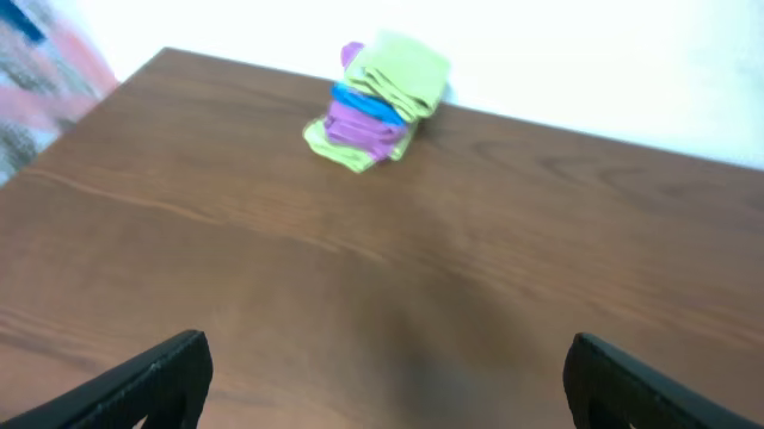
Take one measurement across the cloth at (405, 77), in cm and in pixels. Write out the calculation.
Physical size ≈ 12.2 cm
Edges: (362, 50), (439, 98)
Size in the image = √((439 - 362)² + (98 - 50)²) = 91 px
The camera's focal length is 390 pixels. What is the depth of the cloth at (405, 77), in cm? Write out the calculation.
Depth = focal length · physical size / size in the image = 390 · 12.2 / 91 = 52.3 cm
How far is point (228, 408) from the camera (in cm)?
36.6
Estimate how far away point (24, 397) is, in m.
0.360
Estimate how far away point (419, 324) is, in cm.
43.4
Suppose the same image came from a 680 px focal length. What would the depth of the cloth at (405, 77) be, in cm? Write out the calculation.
Depth = focal length · physical size / size in the image = 680 · 12.2 / 91 = 91.2 cm
